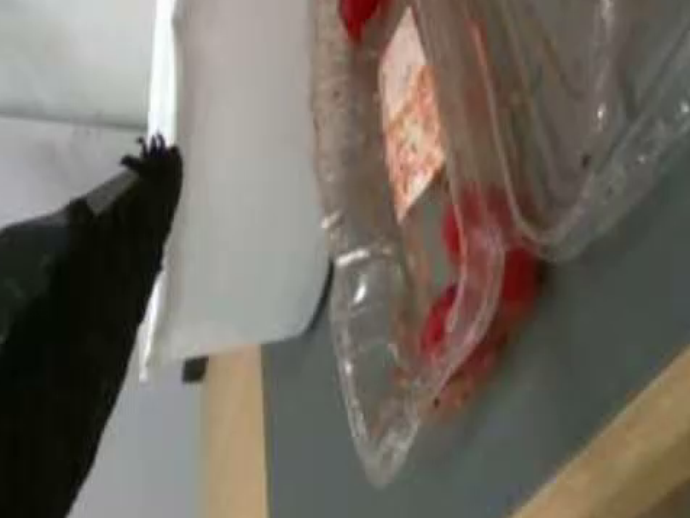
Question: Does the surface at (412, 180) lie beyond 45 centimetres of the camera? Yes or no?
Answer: No.

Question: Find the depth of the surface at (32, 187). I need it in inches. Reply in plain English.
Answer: Seen from the camera, the surface at (32, 187) lies at a depth of 43.3 inches.

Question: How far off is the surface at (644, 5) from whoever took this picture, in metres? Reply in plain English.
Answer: The surface at (644, 5) is at a depth of 0.144 metres.

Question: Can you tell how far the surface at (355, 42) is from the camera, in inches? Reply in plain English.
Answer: In camera coordinates, the surface at (355, 42) has a depth of 11.8 inches.

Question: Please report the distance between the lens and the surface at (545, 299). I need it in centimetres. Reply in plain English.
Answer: The distance from the camera to the surface at (545, 299) is 20.2 centimetres.

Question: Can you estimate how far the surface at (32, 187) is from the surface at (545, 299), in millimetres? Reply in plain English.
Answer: The estimated distance from the surface at (32, 187) to the surface at (545, 299) is 1040 millimetres.

